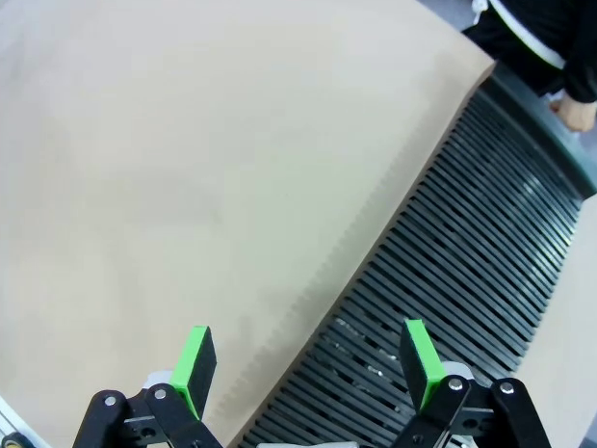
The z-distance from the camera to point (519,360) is 24 centimeters.
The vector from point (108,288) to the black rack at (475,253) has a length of 28 centimeters.
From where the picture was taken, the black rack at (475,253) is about 25 centimeters away.
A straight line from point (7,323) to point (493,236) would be 42 centimeters long.
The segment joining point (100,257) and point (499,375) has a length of 33 centimeters.
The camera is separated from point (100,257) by 24 centimeters.
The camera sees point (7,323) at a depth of 21 centimeters.
